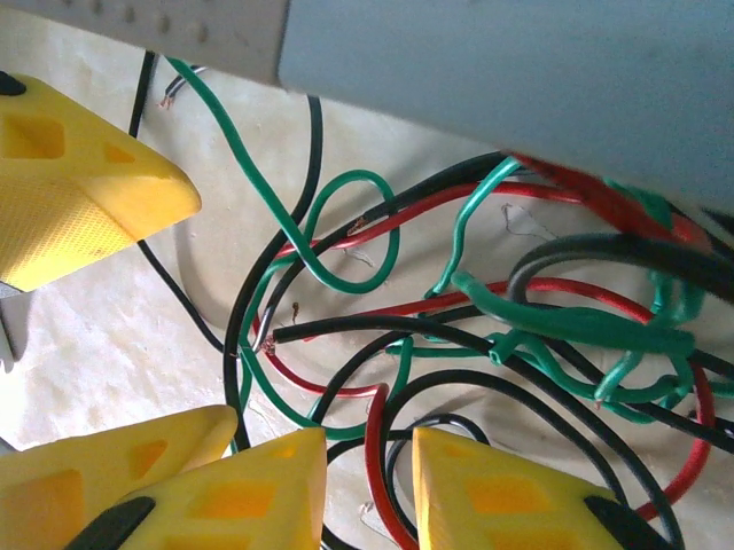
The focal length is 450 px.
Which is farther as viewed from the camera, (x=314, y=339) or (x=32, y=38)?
(x=32, y=38)

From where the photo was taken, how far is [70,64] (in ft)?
0.633

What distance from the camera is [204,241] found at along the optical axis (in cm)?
17.4

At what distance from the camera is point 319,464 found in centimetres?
7.9

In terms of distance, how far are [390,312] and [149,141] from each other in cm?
12.2

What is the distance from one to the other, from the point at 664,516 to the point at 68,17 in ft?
0.493

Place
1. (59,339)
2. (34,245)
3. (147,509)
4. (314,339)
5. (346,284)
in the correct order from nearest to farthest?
(147,509), (34,245), (346,284), (314,339), (59,339)

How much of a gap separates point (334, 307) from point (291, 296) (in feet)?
0.058

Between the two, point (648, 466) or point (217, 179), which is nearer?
point (648, 466)

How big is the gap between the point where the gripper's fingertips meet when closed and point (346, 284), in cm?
5.1

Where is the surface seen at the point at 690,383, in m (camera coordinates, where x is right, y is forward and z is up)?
(0.072, 0.099, -0.023)

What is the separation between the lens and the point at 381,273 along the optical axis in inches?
5.32

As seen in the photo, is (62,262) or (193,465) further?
(62,262)

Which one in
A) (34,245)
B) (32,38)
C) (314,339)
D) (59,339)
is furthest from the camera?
(59,339)

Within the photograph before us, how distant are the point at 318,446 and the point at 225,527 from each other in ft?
0.080

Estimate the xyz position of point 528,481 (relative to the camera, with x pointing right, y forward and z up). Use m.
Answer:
(0.025, 0.069, -0.031)

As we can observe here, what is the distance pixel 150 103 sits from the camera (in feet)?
0.572

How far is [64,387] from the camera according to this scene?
24.9cm

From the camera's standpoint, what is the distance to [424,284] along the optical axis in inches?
5.27

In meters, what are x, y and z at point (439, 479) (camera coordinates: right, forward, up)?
(0.011, 0.069, -0.031)

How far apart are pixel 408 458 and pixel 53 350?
0.699 ft

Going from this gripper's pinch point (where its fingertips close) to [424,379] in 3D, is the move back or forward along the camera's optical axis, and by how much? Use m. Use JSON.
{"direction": "forward", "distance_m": 0.029}

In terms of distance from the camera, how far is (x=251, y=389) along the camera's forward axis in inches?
7.00

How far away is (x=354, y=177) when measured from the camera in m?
0.135

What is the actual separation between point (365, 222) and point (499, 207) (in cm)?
3.9

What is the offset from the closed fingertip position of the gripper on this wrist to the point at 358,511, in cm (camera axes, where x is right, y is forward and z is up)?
(-0.4, 6.9, -4.9)

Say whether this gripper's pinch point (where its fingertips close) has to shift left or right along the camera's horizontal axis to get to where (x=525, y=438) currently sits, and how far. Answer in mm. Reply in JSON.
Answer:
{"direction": "right", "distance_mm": 45}
